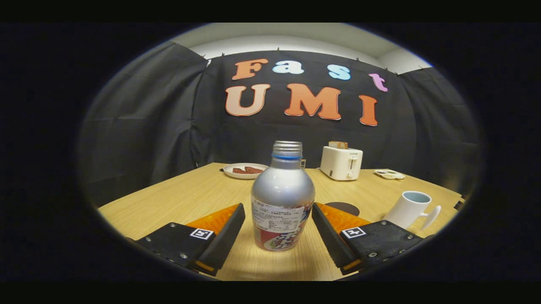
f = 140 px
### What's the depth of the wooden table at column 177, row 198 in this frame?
30.7 centimeters

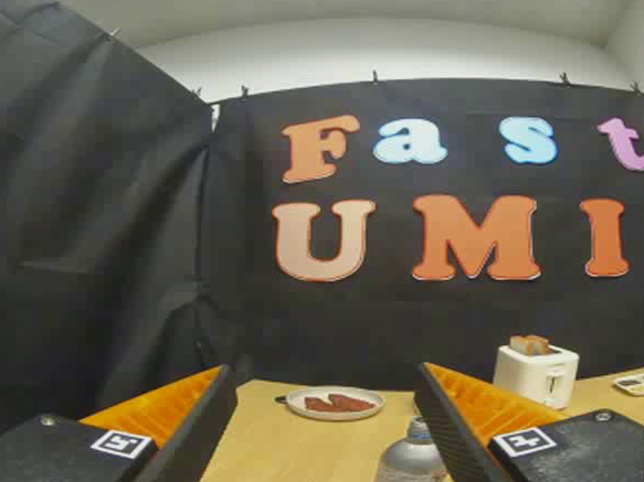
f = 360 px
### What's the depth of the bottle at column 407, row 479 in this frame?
27.0 centimeters

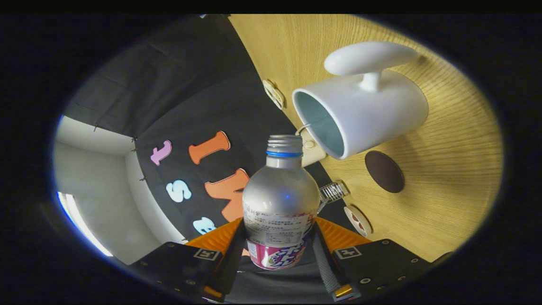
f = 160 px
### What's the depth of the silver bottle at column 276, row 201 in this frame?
9.5 centimeters

